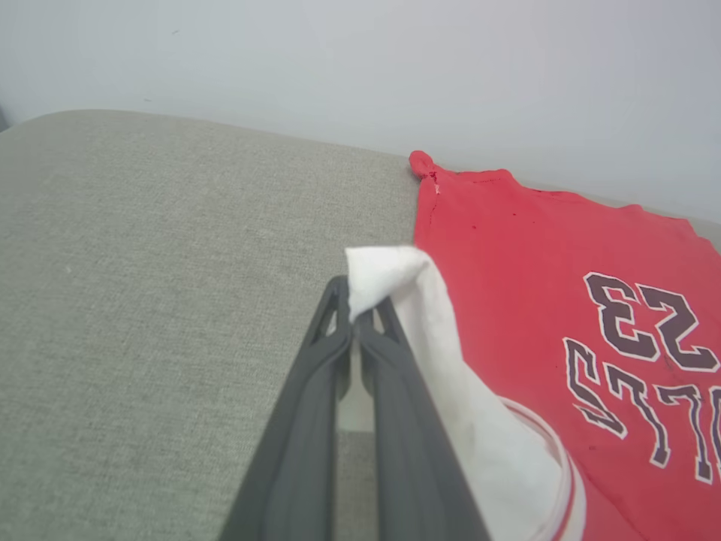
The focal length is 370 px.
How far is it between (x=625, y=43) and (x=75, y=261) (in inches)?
26.75

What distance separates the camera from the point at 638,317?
0.918ft

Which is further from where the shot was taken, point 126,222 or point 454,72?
point 454,72

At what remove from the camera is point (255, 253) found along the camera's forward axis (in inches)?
10.42

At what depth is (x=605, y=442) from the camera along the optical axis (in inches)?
8.06

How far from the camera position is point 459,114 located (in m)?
0.563

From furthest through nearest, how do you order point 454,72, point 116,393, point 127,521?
point 454,72 → point 116,393 → point 127,521

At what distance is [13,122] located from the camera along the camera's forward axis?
0.634 metres

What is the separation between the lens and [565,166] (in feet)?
1.991

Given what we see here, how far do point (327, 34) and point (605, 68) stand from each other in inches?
15.85

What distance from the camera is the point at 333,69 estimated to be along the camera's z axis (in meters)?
0.534

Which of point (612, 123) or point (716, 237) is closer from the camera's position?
point (716, 237)

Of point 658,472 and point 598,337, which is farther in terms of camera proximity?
point 598,337

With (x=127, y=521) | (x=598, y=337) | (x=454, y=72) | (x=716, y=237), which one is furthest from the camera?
(x=454, y=72)

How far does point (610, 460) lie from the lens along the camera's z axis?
0.647ft

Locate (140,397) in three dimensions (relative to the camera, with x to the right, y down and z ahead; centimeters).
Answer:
(-11.2, 6.4, 18.8)

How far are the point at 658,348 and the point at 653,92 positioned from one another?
47.0 cm

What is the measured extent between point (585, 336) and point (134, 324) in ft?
0.961

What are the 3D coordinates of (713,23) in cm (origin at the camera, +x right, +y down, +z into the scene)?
(48.2, -33.7, 44.9)

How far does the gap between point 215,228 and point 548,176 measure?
1.870 feet

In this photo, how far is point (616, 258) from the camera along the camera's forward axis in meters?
0.334

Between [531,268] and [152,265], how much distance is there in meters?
0.285

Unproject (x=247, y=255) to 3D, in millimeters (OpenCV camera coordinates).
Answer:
(-80, -10, 263)
